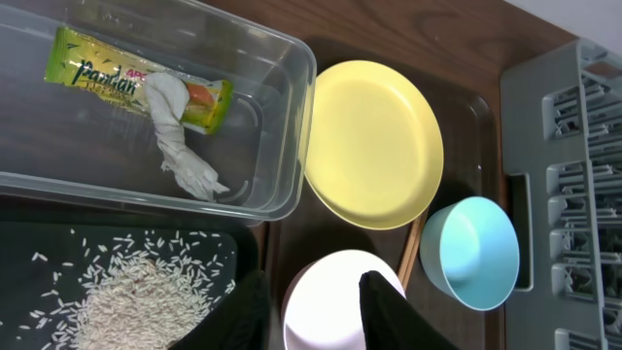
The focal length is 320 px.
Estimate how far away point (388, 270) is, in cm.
29.0
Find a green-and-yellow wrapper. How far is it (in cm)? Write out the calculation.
Pixel: (93, 67)
Edge pixels: (129, 109), (146, 59)
Size in the image = sqrt((146 - 129)^2 + (109 - 59)^2) = 53 px
True size ≈ 4.3 cm
Distance = focal length * true size / size in the image = 320 * 4.3 / 53 = 26.0 cm
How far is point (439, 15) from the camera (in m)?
0.446
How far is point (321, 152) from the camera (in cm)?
32.9
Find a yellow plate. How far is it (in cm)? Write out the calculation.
Pixel: (374, 158)
Edge pixels: (366, 228), (386, 67)
Size in the image = sqrt((386 - 366)^2 + (228 - 67)^2) = 162 px
True size ≈ 18.5 cm
Distance = focal length * true size / size in the image = 320 * 18.5 / 162 = 36.5 cm
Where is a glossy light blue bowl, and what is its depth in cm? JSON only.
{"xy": [469, 243], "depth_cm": 38.9}
